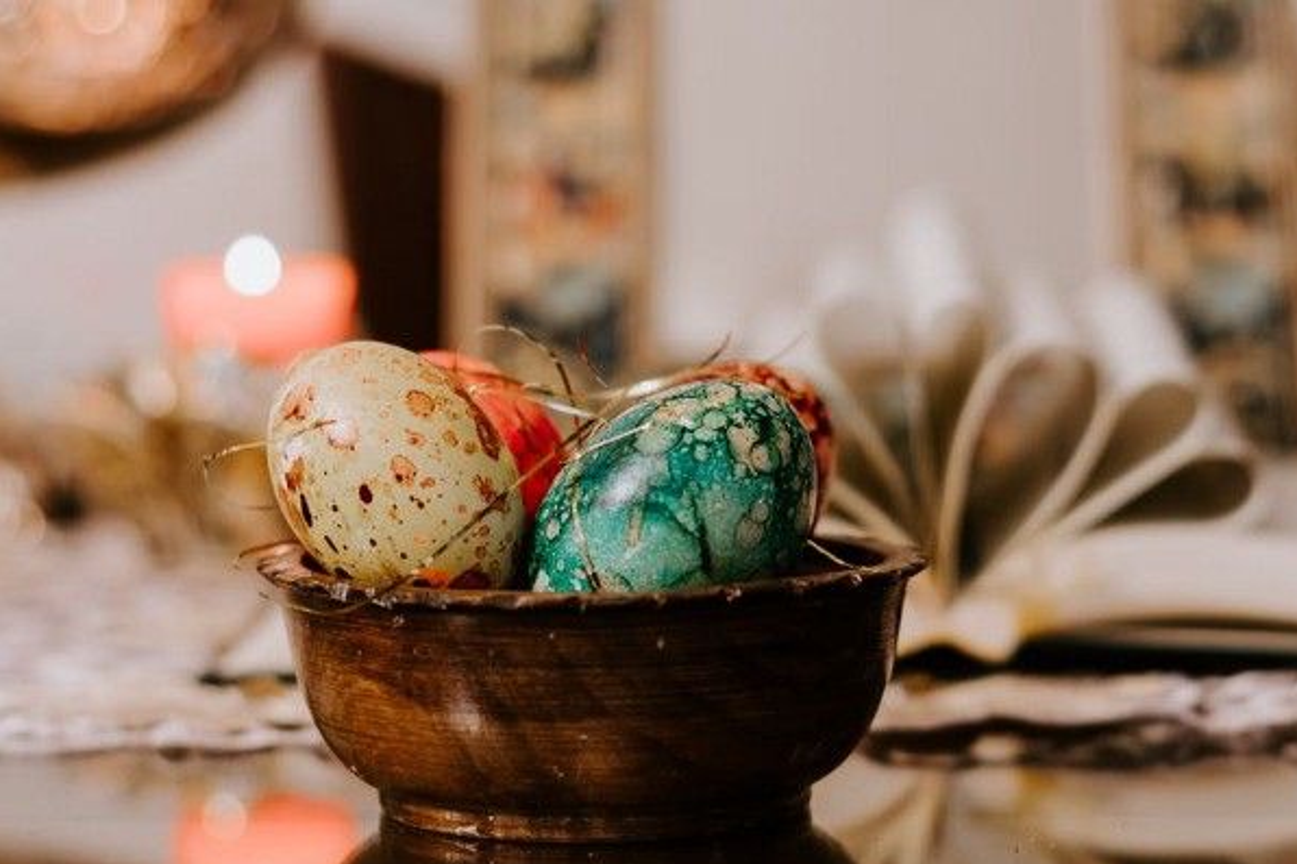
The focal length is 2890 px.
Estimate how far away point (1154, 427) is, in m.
0.78
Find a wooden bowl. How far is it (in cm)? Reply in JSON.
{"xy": [595, 697], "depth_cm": 55.4}
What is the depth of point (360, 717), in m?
0.57
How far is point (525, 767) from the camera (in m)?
0.56
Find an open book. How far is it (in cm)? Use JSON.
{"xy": [1132, 490], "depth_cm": 75.3}
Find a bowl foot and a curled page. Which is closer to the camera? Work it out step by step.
Bowl foot: pixel (606, 821), depth: about 56.9 cm
Curled page: pixel (934, 331), depth: about 84.1 cm
Compare the depths: 56.9 < 84.1
Answer: bowl foot
